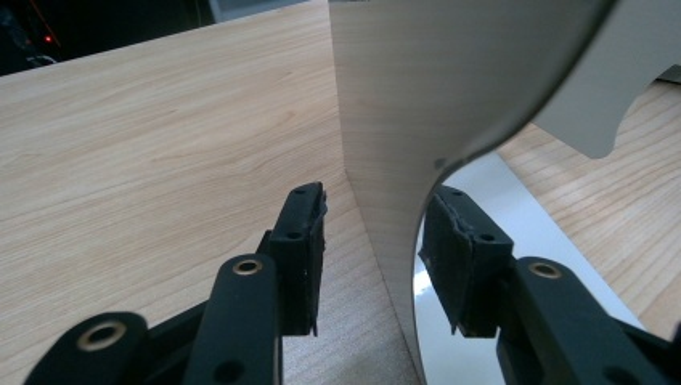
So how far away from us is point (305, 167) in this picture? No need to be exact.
20 cm
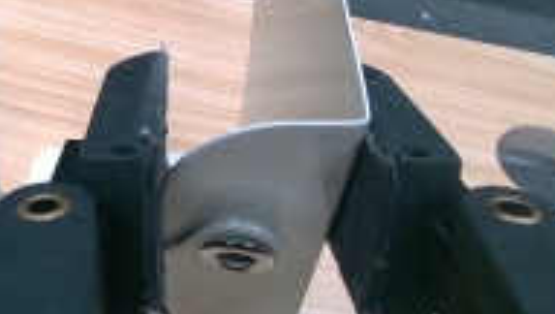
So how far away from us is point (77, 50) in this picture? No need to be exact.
32 cm
